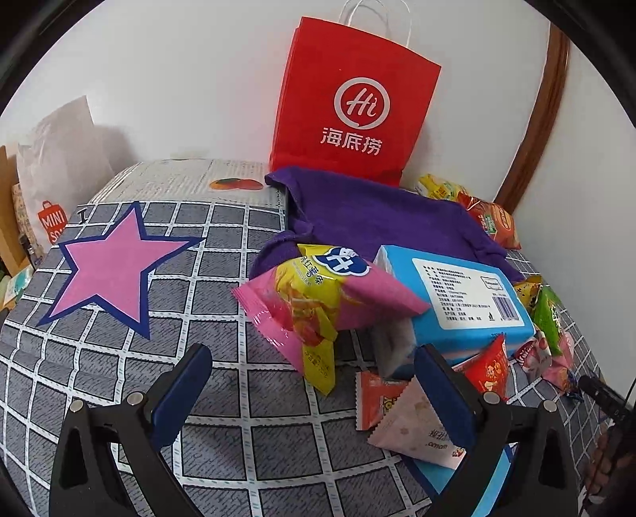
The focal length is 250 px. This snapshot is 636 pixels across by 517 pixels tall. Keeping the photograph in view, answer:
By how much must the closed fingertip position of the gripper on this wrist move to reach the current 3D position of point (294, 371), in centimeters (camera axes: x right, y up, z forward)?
(-1.3, -2.9, 2.4)

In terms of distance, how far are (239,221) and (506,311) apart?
0.280m

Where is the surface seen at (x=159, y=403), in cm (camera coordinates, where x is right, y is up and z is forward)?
(-5.1, -4.2, 6.1)

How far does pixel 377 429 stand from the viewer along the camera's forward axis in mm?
128

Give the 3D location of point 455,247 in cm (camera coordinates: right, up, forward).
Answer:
(22.3, 4.5, 33.9)

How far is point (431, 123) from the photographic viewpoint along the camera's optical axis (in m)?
0.417

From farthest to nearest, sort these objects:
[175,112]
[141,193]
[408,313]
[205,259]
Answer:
1. [175,112]
2. [141,193]
3. [205,259]
4. [408,313]

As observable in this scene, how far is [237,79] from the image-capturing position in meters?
0.307

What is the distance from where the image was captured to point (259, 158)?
42.8 cm

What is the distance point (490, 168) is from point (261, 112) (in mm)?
624

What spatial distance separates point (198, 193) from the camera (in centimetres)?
29.6

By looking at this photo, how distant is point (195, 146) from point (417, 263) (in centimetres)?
44.1

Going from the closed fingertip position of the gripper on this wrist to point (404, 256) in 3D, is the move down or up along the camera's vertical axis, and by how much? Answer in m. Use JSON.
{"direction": "up", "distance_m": 0.050}

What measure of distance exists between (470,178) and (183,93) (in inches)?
27.99

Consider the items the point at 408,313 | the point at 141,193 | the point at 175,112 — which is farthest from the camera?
the point at 175,112

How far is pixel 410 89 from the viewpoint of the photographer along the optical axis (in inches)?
10.61

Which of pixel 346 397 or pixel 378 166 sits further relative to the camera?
pixel 378 166

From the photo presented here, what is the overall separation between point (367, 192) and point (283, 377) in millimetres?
305

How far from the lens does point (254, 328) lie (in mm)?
170

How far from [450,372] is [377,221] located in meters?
0.276

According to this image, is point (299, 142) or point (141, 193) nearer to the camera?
point (141, 193)

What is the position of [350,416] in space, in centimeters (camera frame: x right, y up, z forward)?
(2.3, -9.0, 13.7)

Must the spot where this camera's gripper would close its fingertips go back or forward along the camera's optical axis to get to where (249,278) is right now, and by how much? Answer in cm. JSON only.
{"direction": "forward", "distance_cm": 6.6}

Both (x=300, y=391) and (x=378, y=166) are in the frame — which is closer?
(x=300, y=391)

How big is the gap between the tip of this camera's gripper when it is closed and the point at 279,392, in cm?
4.5

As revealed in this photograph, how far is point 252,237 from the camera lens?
0.803 feet

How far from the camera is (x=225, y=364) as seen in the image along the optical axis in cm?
14.4
